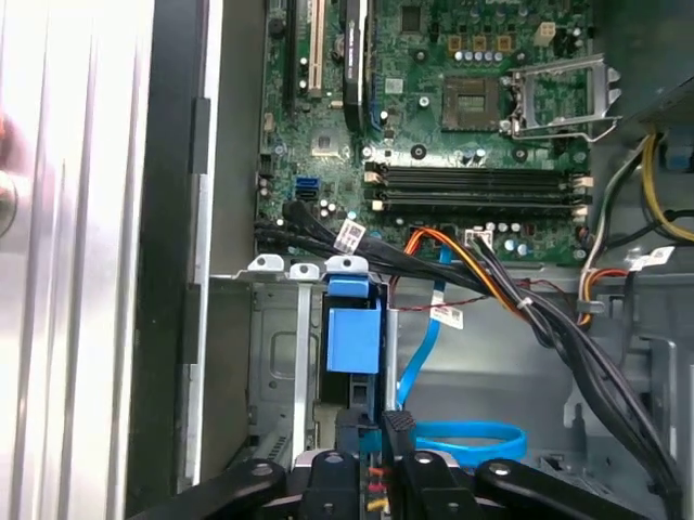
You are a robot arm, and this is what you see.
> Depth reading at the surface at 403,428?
0.138 m
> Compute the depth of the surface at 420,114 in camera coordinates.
0.324 m
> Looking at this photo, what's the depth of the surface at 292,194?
0.324 m
